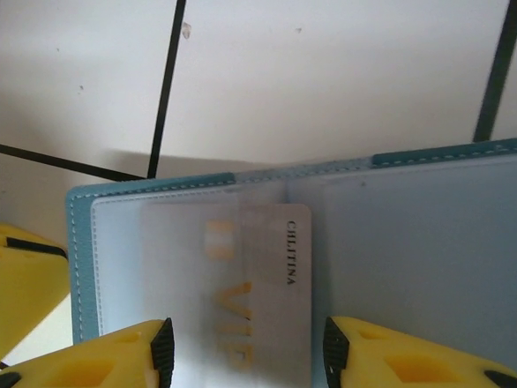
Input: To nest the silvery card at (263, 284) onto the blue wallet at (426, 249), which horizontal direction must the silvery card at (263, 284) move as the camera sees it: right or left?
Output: right
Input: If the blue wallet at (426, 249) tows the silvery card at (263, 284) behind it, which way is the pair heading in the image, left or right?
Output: right
